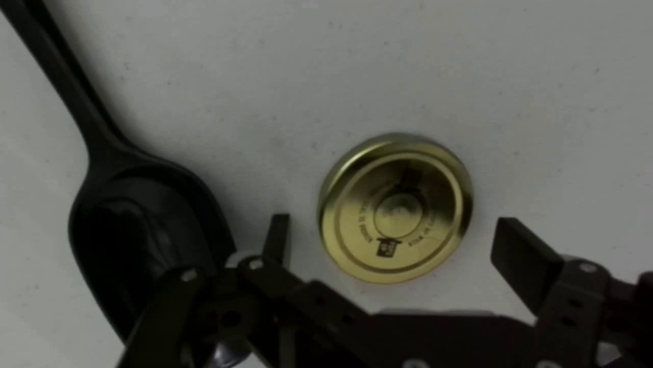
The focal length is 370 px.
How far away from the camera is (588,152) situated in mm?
168

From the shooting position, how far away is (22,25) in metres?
0.112

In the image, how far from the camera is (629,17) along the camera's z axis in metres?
0.148

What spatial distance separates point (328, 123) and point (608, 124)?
0.124m

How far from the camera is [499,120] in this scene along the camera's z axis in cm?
15.7

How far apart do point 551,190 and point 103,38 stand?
0.625 feet

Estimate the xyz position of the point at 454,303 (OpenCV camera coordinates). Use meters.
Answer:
(0.064, 0.059, 0.188)

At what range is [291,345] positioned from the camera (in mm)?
96

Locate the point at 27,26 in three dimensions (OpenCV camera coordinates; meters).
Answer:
(-0.090, -0.048, 0.113)

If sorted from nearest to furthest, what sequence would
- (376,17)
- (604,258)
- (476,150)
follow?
(376,17), (476,150), (604,258)

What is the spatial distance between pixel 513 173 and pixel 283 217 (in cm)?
10.3

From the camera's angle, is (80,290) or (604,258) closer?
(80,290)

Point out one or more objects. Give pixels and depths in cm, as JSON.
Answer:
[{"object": "lid", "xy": [397, 209], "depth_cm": 15.9}]

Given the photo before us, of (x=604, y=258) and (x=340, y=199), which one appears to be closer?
(x=340, y=199)

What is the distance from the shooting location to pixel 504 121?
15.7cm

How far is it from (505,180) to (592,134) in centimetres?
4.3

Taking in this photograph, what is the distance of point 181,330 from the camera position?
85mm

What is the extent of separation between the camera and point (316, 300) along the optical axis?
3.56 inches
